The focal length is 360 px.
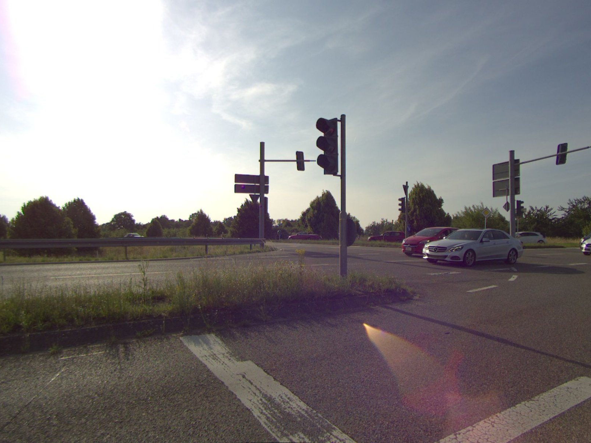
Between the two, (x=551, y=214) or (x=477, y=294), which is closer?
(x=477, y=294)

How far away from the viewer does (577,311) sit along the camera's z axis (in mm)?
6685

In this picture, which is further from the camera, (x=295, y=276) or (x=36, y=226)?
(x=36, y=226)

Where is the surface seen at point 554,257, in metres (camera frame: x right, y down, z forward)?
(12.21, 1.64, 17.72)

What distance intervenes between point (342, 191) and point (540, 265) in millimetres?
10843

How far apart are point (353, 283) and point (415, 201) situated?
4243cm

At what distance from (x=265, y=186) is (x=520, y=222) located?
62027mm

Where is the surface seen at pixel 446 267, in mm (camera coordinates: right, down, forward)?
(5138, 1522, 12620)

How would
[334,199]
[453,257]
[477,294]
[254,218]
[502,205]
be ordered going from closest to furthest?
[477,294] → [453,257] → [502,205] → [334,199] → [254,218]

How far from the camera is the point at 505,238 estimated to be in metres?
15.9

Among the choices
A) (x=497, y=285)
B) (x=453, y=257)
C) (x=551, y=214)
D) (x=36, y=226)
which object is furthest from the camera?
(x=551, y=214)

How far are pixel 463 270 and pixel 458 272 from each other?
85 cm

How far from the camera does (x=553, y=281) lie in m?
10.1

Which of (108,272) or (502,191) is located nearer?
(108,272)

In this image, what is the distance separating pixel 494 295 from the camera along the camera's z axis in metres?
7.77

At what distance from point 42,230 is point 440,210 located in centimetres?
4540

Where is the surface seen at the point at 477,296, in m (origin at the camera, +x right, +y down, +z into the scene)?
(3.80, 1.51, 7.80)

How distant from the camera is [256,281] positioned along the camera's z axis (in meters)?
6.43

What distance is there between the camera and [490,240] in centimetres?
1516

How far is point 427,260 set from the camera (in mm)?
15034

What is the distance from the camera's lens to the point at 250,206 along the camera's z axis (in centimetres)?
6603

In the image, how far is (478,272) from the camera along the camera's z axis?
37.7ft

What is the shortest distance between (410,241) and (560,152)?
51.9 feet
